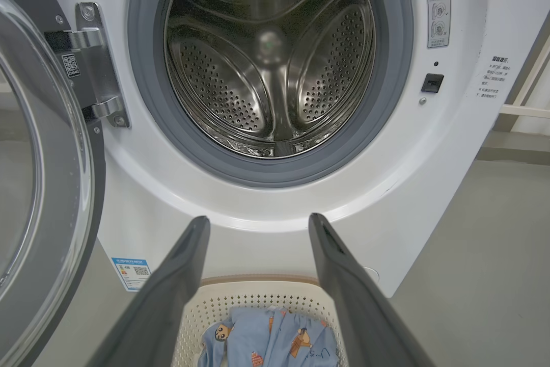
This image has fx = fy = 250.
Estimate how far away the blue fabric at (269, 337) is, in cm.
40.5
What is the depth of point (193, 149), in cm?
34.8
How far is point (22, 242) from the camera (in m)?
0.199
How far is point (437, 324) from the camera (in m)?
0.507
